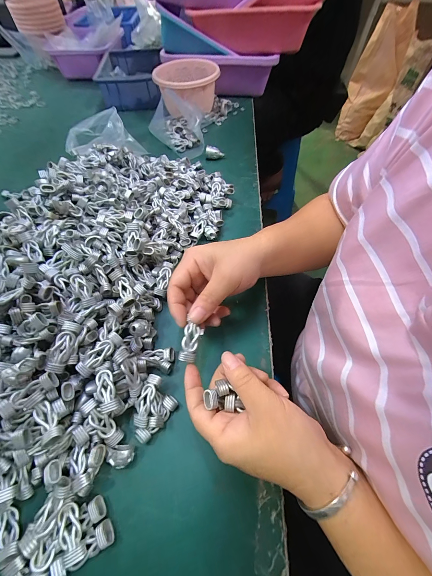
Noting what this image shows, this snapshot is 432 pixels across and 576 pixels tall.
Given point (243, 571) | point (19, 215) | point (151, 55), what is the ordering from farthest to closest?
point (151, 55) > point (19, 215) > point (243, 571)

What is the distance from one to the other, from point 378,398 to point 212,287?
0.157 meters

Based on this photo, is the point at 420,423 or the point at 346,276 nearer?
the point at 420,423

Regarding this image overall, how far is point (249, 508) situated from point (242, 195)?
41.8 cm

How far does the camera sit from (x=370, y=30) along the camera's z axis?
148.4 centimetres

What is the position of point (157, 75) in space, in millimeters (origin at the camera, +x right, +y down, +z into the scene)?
(-124, -454, 524)

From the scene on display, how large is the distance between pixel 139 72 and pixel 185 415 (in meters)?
0.875

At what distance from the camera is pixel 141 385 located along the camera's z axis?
238 millimetres

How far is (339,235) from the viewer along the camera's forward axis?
302 millimetres

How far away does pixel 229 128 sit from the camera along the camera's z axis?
0.582 meters

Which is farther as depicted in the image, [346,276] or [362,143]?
[362,143]

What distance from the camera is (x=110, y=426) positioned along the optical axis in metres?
0.222

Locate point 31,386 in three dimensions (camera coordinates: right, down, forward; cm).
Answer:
(-16.0, 8.5, 21.2)

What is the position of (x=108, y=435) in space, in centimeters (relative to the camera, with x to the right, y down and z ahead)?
(-9.6, 13.2, 21.9)

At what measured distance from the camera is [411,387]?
0.175 metres

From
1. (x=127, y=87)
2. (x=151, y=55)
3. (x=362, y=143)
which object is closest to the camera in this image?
(x=127, y=87)

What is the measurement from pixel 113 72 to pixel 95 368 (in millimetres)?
821

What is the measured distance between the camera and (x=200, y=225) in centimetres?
36.9

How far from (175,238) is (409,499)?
1.100 ft

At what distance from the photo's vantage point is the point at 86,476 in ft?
0.642

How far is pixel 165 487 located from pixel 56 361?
147 millimetres

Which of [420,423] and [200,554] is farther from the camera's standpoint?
[200,554]

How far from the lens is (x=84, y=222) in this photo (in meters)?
0.332
